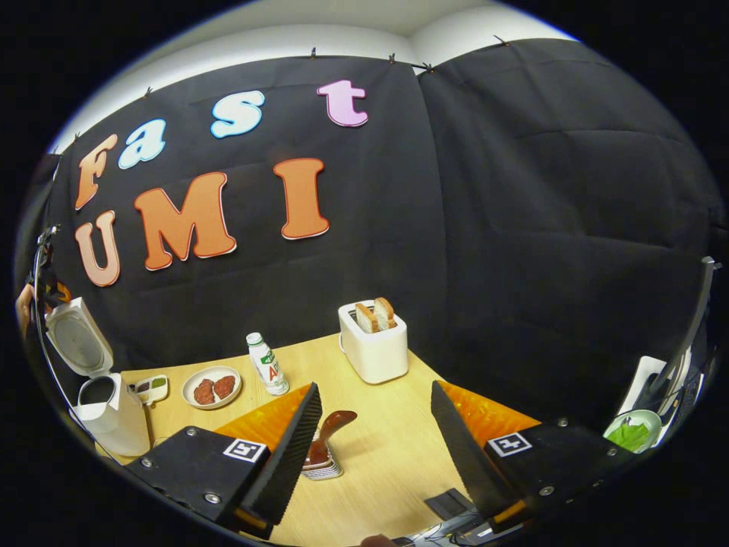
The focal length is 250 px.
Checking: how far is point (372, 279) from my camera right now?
91.4 cm
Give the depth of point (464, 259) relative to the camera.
86.5 cm
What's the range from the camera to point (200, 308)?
71.0 cm
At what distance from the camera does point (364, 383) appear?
54.4 cm
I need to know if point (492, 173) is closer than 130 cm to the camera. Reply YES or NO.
YES
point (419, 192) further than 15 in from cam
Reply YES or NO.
YES
